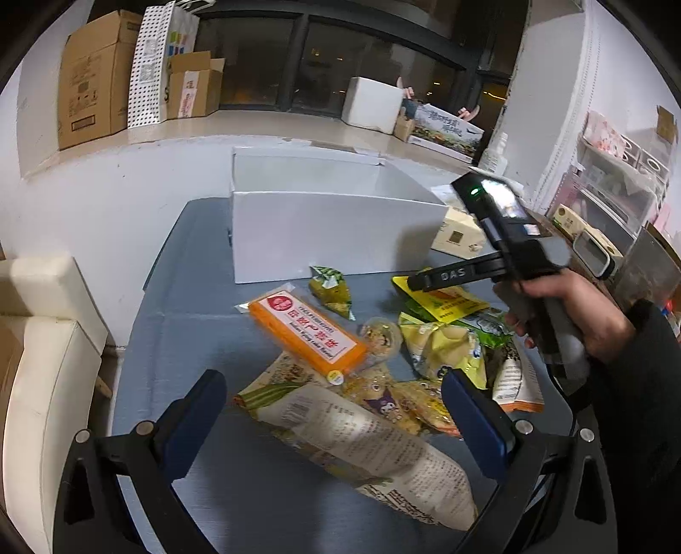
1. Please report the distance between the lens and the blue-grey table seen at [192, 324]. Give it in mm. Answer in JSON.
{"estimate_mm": 248}
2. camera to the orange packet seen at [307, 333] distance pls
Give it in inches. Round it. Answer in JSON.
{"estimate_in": 10}
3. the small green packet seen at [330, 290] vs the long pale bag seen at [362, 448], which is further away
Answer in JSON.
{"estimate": "small green packet"}
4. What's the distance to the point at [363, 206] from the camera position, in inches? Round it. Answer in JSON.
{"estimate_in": 11}
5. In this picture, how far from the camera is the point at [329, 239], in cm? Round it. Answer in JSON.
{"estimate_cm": 30}
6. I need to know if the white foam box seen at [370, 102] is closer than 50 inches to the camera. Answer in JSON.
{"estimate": true}
